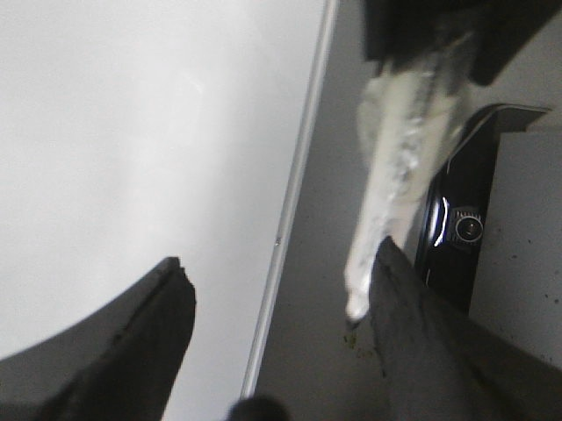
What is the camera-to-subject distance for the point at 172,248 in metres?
0.331

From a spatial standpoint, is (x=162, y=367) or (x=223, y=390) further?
(x=223, y=390)

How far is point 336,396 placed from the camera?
42.18 inches

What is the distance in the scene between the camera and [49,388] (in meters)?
0.062

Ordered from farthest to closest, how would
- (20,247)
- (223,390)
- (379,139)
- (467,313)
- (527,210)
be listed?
(467,313) → (527,210) → (223,390) → (20,247) → (379,139)

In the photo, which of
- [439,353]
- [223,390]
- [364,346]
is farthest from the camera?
[364,346]

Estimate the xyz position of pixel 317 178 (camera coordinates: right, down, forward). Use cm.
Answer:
(9.2, -3.2, 110.5)

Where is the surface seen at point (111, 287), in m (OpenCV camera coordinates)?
(-0.118, 0.067, 0.302)

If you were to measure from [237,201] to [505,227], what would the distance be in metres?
0.578

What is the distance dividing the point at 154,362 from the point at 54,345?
0.023 metres

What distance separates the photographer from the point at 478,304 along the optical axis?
801 millimetres

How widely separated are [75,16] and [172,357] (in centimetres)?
23.1

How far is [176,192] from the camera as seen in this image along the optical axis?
325mm

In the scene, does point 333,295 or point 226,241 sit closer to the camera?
point 226,241

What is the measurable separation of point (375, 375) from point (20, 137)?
3.312 ft

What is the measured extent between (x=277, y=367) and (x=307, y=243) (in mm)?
327

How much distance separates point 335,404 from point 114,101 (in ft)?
3.323

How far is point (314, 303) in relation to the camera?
3.589ft

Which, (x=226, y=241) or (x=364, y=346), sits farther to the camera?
(x=364, y=346)

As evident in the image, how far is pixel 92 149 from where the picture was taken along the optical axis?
27.7 cm

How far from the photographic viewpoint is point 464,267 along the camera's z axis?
86.8 cm

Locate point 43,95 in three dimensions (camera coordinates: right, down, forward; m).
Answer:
(-0.138, -0.056, 0.252)

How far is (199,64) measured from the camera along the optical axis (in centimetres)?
32.0
